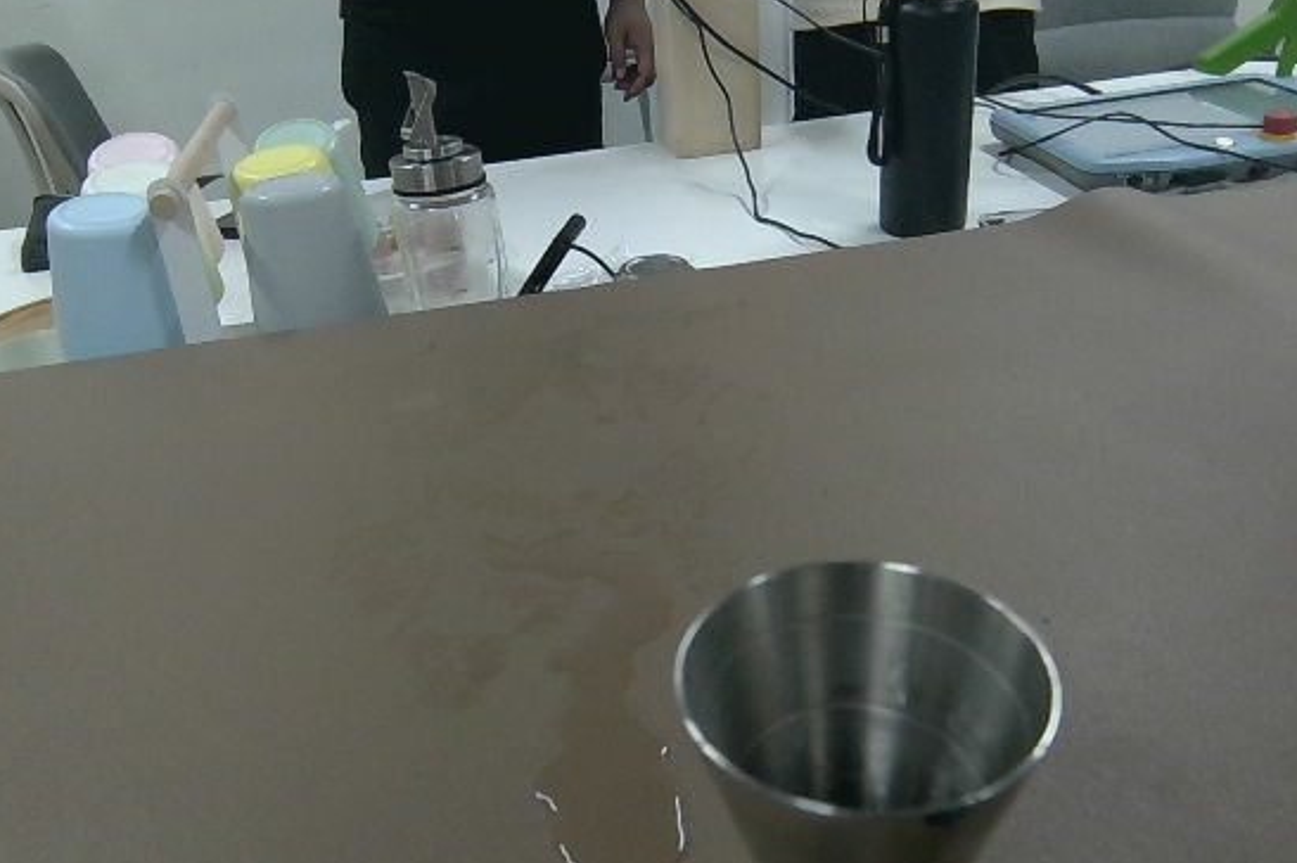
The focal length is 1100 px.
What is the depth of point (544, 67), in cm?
152.2
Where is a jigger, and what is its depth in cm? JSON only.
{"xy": [869, 702], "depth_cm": 20.1}
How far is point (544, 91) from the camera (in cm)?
153.7
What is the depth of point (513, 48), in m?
1.496
